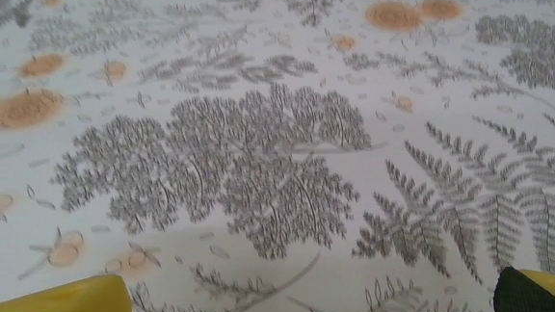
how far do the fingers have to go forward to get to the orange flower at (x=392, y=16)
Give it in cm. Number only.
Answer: 22.5
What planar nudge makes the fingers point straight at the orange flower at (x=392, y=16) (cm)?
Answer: 6.1 to the right / 4.1 up
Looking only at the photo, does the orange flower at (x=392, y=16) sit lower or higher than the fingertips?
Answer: higher
